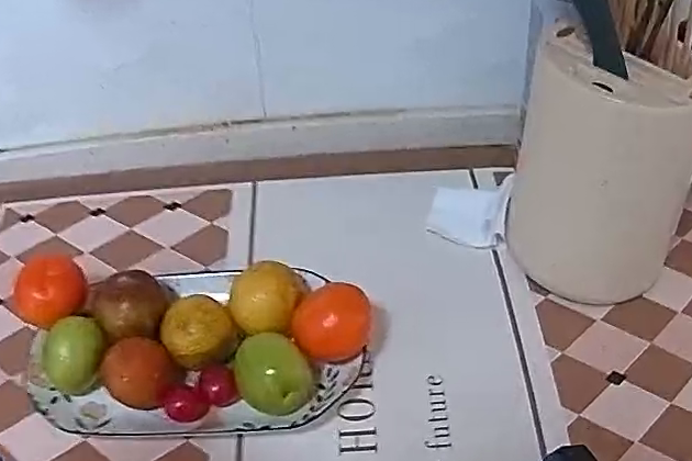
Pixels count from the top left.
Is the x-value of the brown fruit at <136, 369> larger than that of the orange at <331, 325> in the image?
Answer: No.
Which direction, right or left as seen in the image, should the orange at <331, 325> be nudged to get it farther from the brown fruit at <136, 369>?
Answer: Right.
